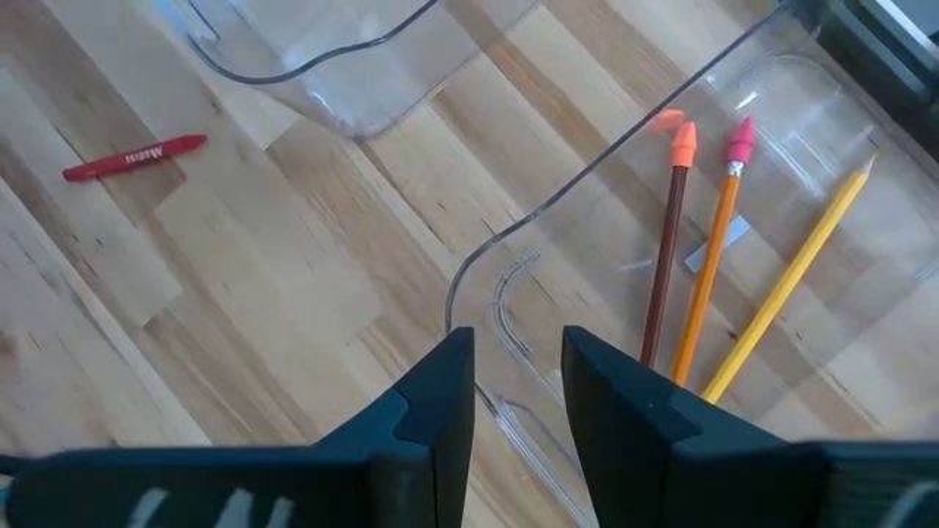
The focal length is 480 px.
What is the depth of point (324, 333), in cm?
27.5
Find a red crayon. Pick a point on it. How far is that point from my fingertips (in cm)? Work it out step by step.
Where the fingertips would meet: pixel (525, 347), depth ≈ 10.9 cm
Red crayon: pixel (144, 156), depth ≈ 28.4 cm
Ahead = object depth − fingertip depth = 28.4 − 10.9 = 17.5 cm
Right of the fingertips ≈ -21.2 cm
Down from the fingertips ≈ -8.4 cm
Total distance = √(ahead² + right² + down²) = √(17.5² + (-21.2)² + (-8.4)²) = 28.7 cm
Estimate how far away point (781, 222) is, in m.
0.263
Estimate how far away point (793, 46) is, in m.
0.266
